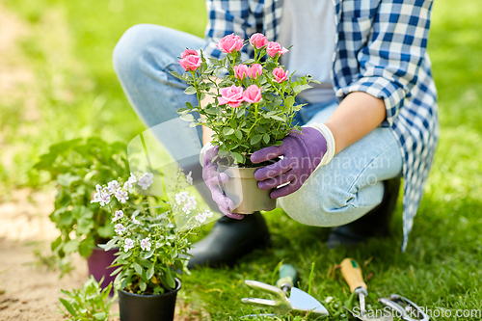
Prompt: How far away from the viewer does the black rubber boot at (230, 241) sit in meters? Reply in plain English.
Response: The range from the camera to the black rubber boot at (230, 241) is 1.60 m.

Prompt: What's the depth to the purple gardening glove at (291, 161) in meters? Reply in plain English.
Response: Seen from the camera, the purple gardening glove at (291, 161) lies at a depth of 1.21 m.

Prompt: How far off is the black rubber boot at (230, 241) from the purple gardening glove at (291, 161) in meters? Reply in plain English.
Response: From the purple gardening glove at (291, 161) to the black rubber boot at (230, 241) it is 0.45 m.

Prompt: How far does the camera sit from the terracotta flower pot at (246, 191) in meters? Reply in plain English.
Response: The z-distance from the camera to the terracotta flower pot at (246, 191) is 1.21 m.

